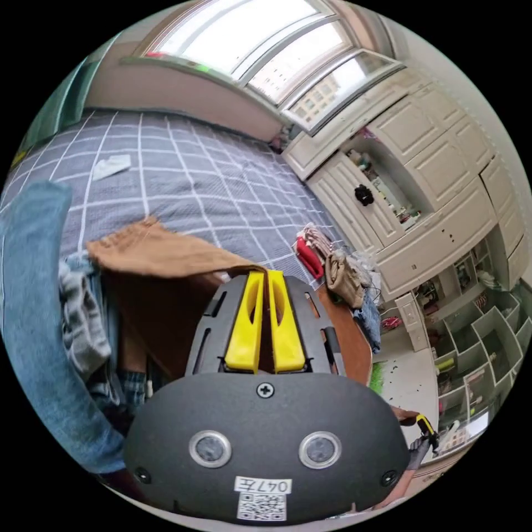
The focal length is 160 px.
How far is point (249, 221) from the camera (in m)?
1.373
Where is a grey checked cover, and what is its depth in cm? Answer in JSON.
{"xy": [230, 191], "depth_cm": 139.7}
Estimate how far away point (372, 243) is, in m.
2.738
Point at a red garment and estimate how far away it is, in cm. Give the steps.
Location: (309, 259)
Edge pixels: (296, 241), (322, 276)
Size in the image = √((322 − 296)² + (276 − 241)²) = 44 px
True size ≈ 48.1 cm
Distance = focal length × true size / size in the image = 160 × 48.1 / 44 = 174.9 cm
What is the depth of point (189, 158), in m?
1.204
